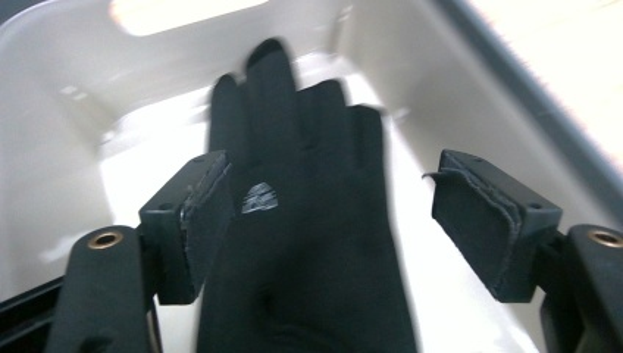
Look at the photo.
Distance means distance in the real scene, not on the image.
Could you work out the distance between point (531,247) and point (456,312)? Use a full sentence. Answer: The actual distance between point (531,247) and point (456,312) is close to 13.8cm.
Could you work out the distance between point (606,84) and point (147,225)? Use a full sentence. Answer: The actual distance between point (606,84) and point (147,225) is close to 33.2cm.
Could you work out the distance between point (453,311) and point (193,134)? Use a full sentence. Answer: The actual distance between point (453,311) and point (193,134) is close to 20.6cm.
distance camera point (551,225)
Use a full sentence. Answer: The camera depth at point (551,225) is 7.1cm.
